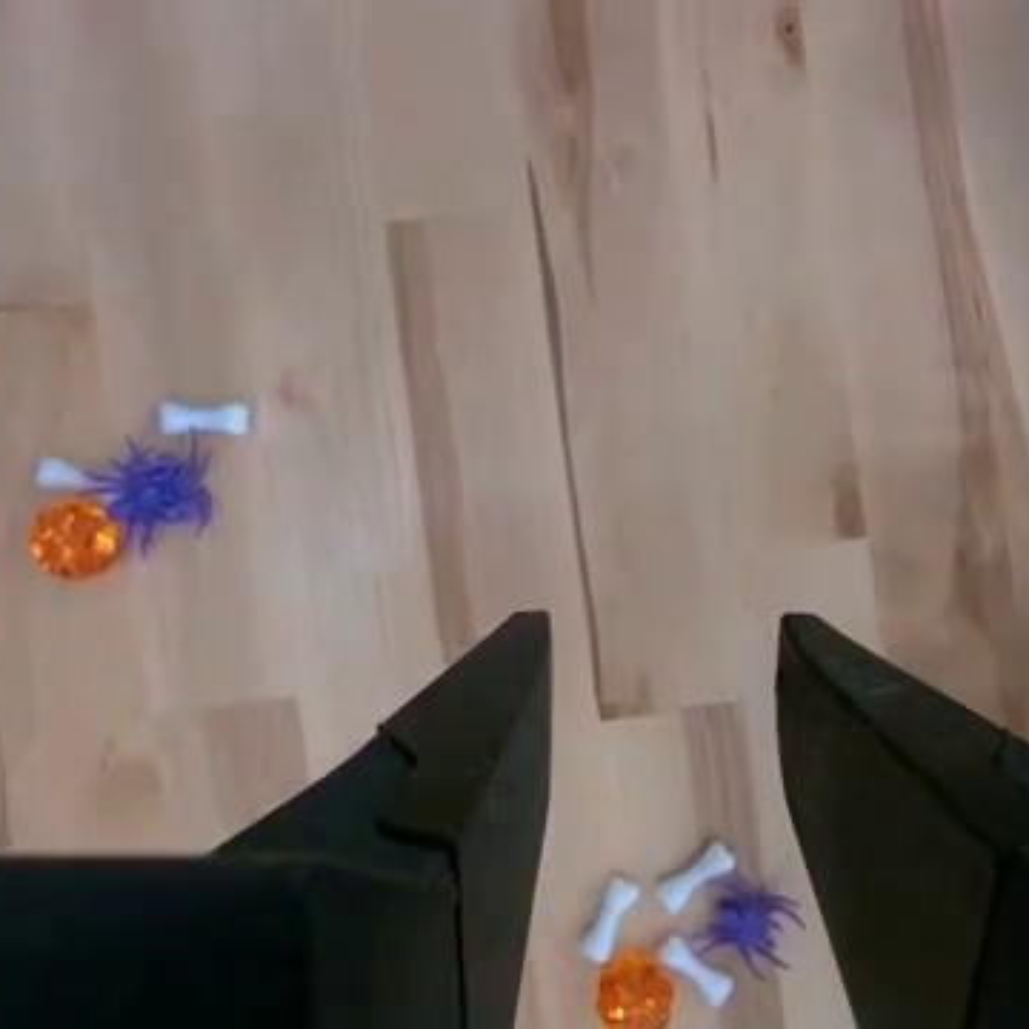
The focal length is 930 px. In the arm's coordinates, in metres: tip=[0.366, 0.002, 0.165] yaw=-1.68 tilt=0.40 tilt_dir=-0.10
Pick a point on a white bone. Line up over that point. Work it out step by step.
White bone: pixel (621, 890)
Going straight down, the gripper lands at: (630, 593)
Offset right in the image ≈ -0.002 m
Offset up in the image ≈ -0.088 m
Image right, in the arm's axes = (cos(yaw), sin(yaw)) = (cos(-1.68), sin(-1.68)) = (-0.109, -0.994)
Image up, in the arm's axes = (-sin(yaw), cos(yaw)) = (0.994, -0.109)
Move = offset right · image right + offset up · image up = -0.002 · (-0.109, -0.994) + (-0.088) · (0.994, -0.109) = (-0.087, 0.012) m
Target = tip + move = (0.366, 0.002) + (-0.087, 0.012) = (0.279, 0.014) m
Length of the move = √((-0.087)² + 0.012²) = 0.088 m
Lined up before the move (within 0.02 m)? 0.088 ≥ 0.02, so no
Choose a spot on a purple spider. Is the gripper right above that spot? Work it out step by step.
Purple spider: pixel (152, 484)
Going straight down, the gripper lands at: (630, 593)
Offset right in the image ≈ -0.137 m
Offset up in the image ≈ 0.031 m
Image right, in the arm's axes = (cos(yaw), sin(yaw)) = (cos(-1.68), sin(-1.68)) = (-0.109, -0.994)
Image up, in the arm's axes = (-sin(yaw), cos(yaw)) = (0.994, -0.109)
Move = offset right · image right + offset up · image up = -0.137 · (-0.109, -0.994) + 0.031 · (0.994, -0.109) = (0.046, 0.133) m
Target = tip + move = (0.366, 0.002) + (0.046, 0.133) = (0.412, 0.135) m
Length of the move = √(0.046² + 0.133²) = 0.141 m
Lined up (within 0.02 m)? 0.141 ≥ 0.02, so no
